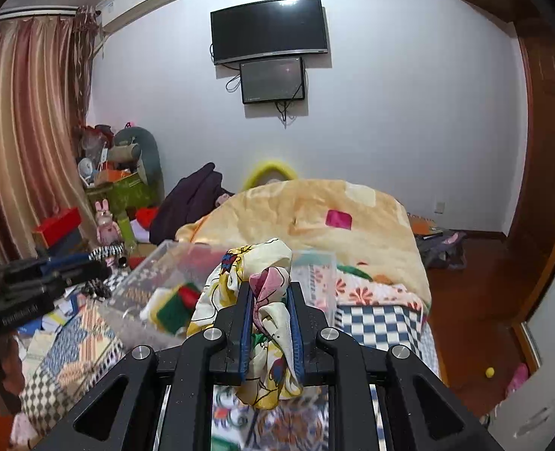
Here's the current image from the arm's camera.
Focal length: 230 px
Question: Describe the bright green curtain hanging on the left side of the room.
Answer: The curtain on the left is not bright green; it is a beige-brown colour.

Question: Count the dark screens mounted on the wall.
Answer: Two screens

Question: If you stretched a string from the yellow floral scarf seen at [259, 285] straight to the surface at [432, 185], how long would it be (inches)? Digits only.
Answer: 69.8

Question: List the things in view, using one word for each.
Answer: Screens, wall, curtain, bed, blanket, scarf, bin, rabbit, gripper, floor

